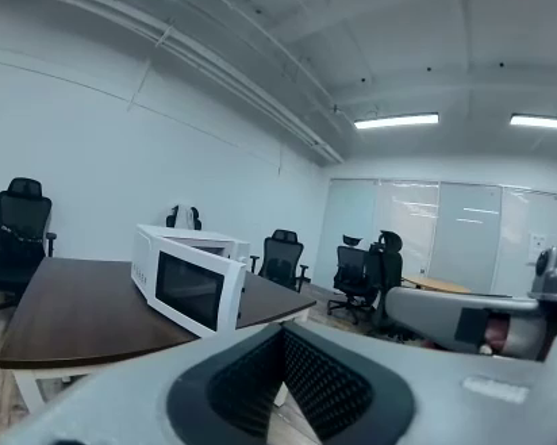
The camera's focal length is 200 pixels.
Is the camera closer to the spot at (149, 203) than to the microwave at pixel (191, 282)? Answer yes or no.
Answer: no
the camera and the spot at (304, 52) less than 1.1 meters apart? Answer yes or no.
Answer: no
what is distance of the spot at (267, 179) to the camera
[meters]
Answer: about 3.399 meters
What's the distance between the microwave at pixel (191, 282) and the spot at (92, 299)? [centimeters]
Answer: about 39.6 centimeters
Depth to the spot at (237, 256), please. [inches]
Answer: about 35.3 inches
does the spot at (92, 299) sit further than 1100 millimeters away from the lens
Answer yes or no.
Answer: no
